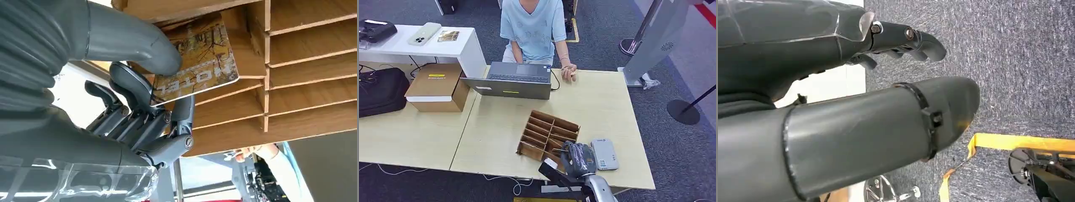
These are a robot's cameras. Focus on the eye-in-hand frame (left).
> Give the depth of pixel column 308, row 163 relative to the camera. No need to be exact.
10 inches
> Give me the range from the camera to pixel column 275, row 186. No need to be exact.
73 inches
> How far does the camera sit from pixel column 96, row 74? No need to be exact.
10 inches
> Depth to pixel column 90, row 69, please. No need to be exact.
10 inches
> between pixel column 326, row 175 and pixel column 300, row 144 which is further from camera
pixel column 300, row 144
